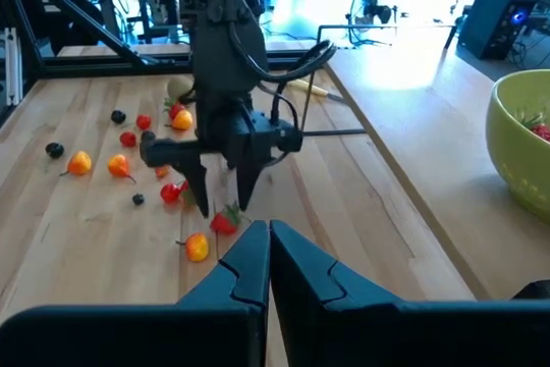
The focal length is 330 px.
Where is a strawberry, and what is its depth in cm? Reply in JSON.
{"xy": [223, 224], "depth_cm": 40.0}
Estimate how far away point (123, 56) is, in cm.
70.6
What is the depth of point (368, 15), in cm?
294.4
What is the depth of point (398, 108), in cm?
35.5
